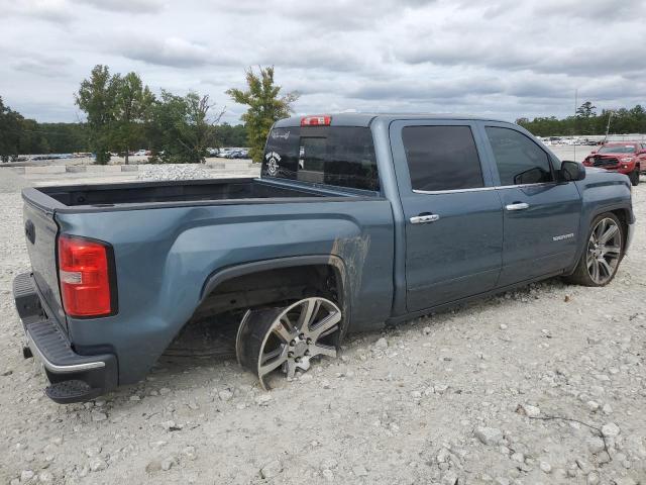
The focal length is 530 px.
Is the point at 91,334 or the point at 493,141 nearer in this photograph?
the point at 91,334

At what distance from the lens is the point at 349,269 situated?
346cm

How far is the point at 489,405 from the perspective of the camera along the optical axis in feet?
10.3

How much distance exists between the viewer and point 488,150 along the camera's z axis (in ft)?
13.9

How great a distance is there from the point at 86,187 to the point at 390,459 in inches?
118

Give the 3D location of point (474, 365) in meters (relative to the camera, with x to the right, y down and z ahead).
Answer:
(1.07, 0.86, 3.69)

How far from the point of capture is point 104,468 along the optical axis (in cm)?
262

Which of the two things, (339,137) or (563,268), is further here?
(563,268)

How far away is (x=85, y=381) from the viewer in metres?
2.66

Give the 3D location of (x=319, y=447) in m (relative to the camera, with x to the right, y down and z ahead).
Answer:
(-0.02, 1.08, 2.77)

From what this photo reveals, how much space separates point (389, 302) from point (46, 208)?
7.27ft

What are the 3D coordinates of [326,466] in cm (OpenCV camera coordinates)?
(2, 111, 261)

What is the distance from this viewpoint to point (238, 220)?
297 cm

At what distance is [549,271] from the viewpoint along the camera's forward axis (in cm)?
486

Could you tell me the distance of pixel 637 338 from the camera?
412cm

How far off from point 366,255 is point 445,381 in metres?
0.98

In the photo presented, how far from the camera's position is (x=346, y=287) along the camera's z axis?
11.4 feet

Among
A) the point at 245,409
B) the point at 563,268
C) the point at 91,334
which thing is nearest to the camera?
the point at 91,334

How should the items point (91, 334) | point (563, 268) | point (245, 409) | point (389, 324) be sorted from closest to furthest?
1. point (91, 334)
2. point (245, 409)
3. point (389, 324)
4. point (563, 268)

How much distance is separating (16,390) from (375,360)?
239 centimetres

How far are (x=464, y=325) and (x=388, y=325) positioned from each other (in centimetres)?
80

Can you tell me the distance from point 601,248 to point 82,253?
4.96 metres

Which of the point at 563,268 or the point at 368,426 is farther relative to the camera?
the point at 563,268
